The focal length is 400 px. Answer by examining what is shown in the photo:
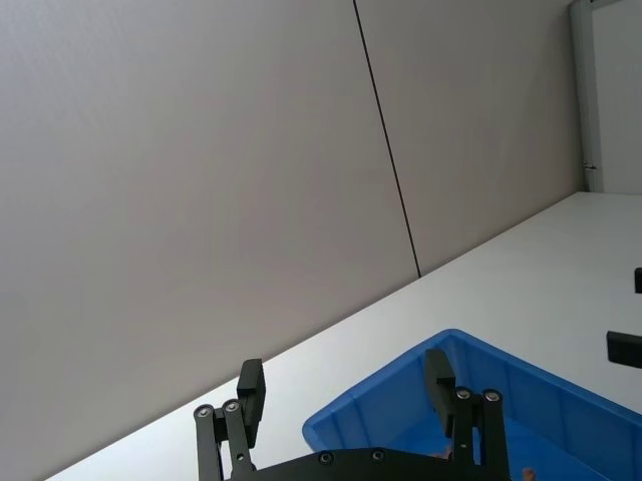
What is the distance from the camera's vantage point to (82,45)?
397mm

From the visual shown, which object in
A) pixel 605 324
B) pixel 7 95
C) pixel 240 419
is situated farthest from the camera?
pixel 605 324

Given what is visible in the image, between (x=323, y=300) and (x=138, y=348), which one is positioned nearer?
(x=138, y=348)

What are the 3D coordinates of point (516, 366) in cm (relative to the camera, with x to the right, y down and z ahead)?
(15.4, 10.5, 31.2)

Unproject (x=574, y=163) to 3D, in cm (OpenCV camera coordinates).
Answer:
(49.8, -14.0, 77.5)

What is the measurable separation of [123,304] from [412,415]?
0.329m

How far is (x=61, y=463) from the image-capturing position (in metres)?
0.435

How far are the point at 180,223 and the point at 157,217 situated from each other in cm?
2.5

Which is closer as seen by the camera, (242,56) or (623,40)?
(242,56)

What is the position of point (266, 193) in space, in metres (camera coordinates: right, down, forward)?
(-0.072, -0.052, 0.506)

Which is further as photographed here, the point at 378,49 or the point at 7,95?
the point at 378,49

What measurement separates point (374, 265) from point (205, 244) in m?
0.257

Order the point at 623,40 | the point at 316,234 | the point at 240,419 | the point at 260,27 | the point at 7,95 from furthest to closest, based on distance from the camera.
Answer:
the point at 623,40 → the point at 316,234 → the point at 260,27 → the point at 7,95 → the point at 240,419

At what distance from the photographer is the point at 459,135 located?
640 millimetres

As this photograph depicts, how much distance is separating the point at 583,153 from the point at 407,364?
2.164 feet

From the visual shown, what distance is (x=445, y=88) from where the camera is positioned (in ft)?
2.009

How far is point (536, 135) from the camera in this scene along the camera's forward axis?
2.347 ft

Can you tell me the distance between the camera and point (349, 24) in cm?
52.8

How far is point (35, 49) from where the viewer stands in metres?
0.380

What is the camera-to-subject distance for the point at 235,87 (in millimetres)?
472

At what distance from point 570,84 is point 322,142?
0.523m

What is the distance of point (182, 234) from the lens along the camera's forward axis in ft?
1.520

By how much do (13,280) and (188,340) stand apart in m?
0.191
